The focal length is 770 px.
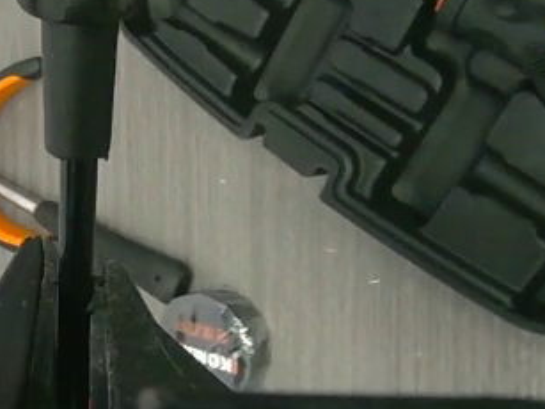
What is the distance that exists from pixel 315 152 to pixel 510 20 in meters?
0.08

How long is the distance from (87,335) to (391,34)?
0.21 m

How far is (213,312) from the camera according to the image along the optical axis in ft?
1.18

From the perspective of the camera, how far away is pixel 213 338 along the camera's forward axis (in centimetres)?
35.9

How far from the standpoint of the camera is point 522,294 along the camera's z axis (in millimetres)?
284

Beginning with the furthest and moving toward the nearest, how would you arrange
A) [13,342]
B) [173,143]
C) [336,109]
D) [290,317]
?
[173,143], [290,317], [336,109], [13,342]

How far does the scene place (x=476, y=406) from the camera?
3.8 centimetres

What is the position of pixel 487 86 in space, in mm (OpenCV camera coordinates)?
(74, -42, 294)

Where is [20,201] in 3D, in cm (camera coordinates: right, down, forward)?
(-15.0, -0.1, 43.9)

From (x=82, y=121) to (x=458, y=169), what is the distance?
22.2 cm

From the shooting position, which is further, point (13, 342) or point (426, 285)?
point (426, 285)

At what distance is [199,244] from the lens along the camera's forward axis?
383 mm

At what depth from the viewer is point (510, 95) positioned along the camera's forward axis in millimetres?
288

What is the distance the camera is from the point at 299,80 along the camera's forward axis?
327 millimetres

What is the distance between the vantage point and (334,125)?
313 mm

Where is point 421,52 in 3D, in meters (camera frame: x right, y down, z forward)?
(0.053, -0.056, 0.301)

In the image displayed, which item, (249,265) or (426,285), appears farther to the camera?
(249,265)

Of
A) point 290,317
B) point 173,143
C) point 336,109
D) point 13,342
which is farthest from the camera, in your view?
point 173,143

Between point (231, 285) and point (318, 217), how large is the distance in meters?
0.06

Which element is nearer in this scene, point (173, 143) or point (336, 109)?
point (336, 109)

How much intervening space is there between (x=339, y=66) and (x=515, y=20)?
67 millimetres

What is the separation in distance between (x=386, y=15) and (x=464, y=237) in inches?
3.39

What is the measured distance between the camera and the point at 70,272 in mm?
113
